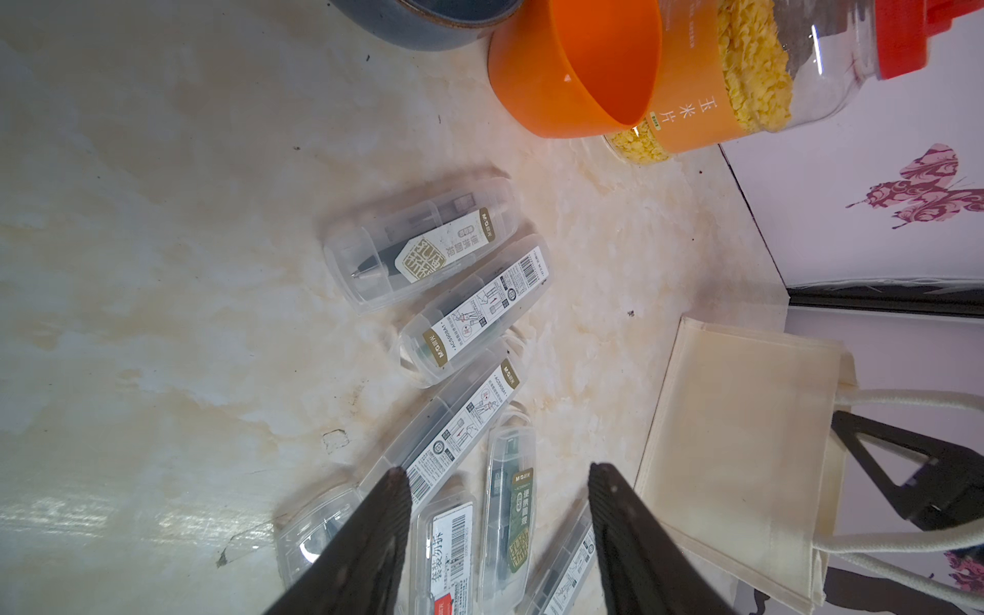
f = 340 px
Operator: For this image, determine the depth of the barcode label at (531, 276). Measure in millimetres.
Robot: I'd say 257 mm.
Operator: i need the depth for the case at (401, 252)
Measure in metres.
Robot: It's about 0.195 m away.
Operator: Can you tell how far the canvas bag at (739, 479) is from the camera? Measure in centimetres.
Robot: I'd estimate 33.8 cm.
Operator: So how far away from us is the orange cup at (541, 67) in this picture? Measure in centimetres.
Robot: I'd estimate 20.3 cm.
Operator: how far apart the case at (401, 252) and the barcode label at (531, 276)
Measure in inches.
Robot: I get 4.0 in.
